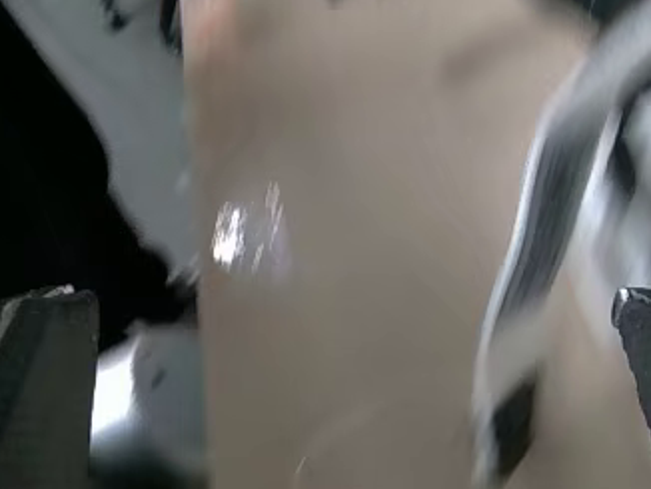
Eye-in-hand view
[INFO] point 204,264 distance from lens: 10 inches
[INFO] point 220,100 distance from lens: 11 inches
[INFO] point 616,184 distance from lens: 7 inches
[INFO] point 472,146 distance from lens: 9 inches
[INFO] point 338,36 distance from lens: 11 inches
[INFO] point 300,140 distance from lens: 10 inches
